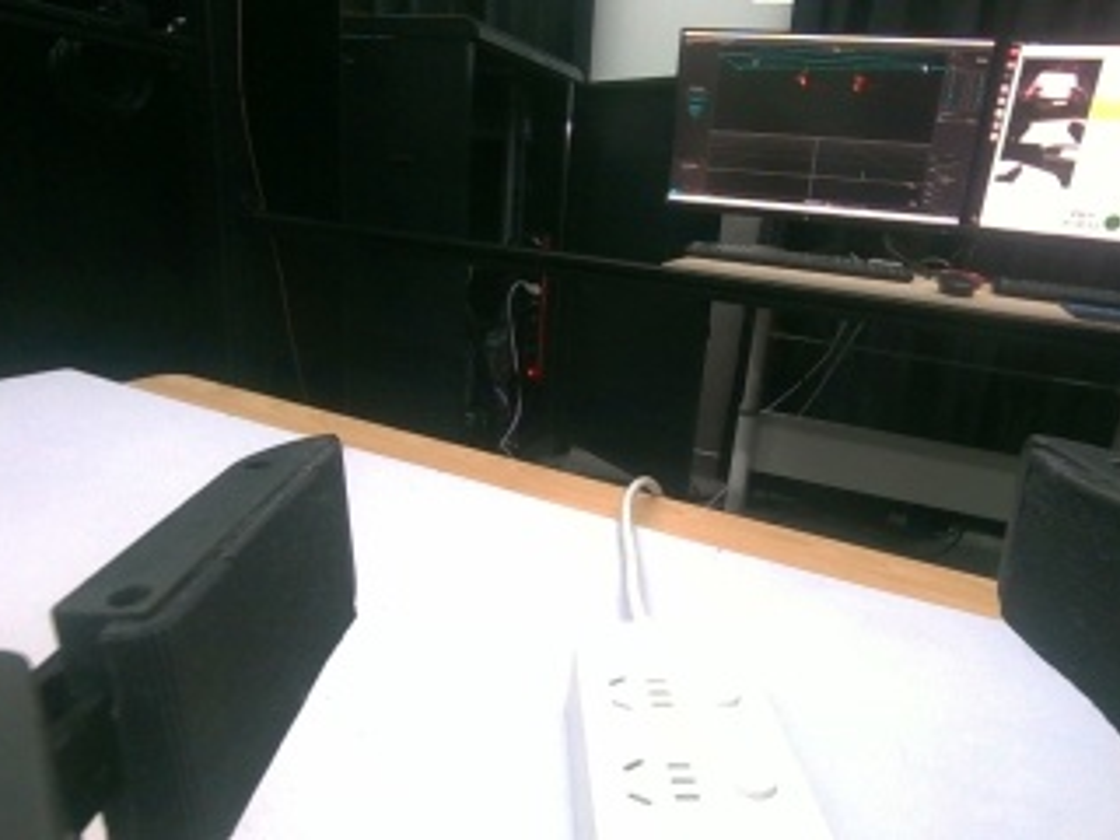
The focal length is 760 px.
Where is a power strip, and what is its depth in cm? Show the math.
Location: (687, 771)
Edge pixels: (572, 731), (778, 731)
Span in the image = 778 - 572 = 206 px
Physical span ~ 7.0 cm
Distance from the camera = focal length * physical span / span in the image = 760 * 7.0 / 206 = 25.8 cm
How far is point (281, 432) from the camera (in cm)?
58.0
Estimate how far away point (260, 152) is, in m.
1.45
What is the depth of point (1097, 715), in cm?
33.1
